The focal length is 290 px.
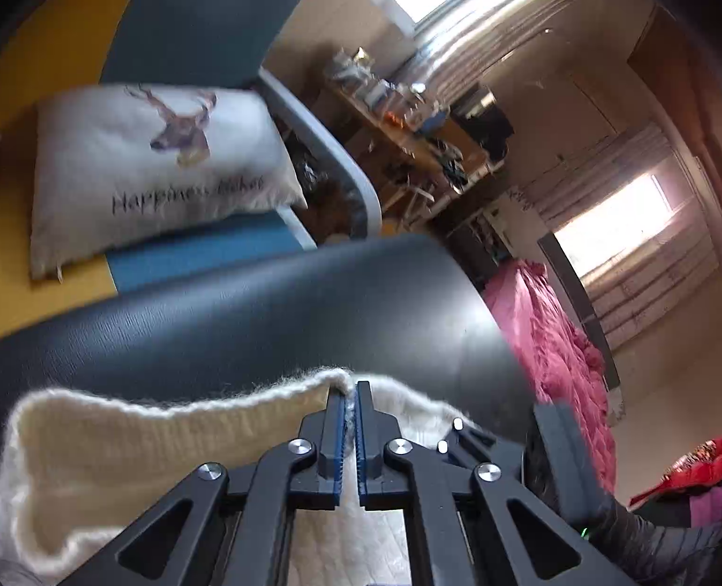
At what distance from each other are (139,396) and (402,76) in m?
1.54

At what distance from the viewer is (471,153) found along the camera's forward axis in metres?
1.79

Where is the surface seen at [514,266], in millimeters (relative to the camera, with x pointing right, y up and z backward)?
(1266, 237, -2174)

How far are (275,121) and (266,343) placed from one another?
1.867 feet

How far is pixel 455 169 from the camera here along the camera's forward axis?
1.55m

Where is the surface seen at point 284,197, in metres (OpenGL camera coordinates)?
(-0.153, 0.196, -0.558)

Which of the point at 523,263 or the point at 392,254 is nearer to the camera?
the point at 392,254

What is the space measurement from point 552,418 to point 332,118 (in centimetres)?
131.0

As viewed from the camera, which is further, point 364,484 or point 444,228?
point 444,228

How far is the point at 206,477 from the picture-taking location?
0.06 m

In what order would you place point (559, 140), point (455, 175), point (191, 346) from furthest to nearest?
1. point (559, 140)
2. point (455, 175)
3. point (191, 346)

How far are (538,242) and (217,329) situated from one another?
2.92m

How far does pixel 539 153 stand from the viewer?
86.18 inches

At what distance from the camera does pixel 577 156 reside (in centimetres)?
200.8

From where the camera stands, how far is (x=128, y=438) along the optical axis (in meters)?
0.09

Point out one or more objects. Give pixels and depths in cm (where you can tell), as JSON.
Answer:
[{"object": "cluttered desk", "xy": [416, 129]}, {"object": "seat", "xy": [261, 321], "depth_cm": 20.3}, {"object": "pink bedspread", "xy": [552, 340], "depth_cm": 120.2}]

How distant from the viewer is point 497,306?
153.3cm

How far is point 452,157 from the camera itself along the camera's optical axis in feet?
5.02
